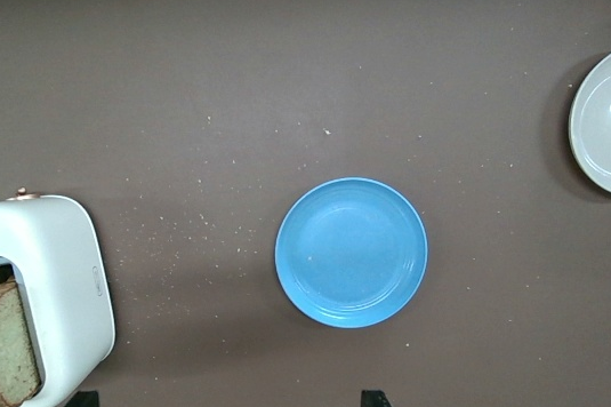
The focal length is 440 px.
- will need to grip the blue plate, how wide is it
I need it in millimetres.
- 197 mm.
- At what distance from the camera does the blue plate appear in millimetres?
- 590 mm.
- In this picture, how far from the camera is the toaster in millimetres?
- 434 mm.
